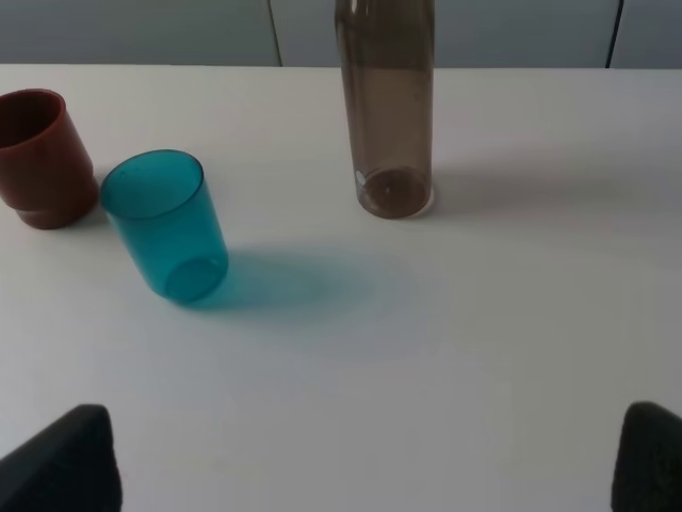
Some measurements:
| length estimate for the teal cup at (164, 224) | 110 millimetres |
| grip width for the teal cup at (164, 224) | 63 millimetres |
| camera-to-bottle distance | 433 millimetres |
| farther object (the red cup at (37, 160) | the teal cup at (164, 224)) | the red cup |
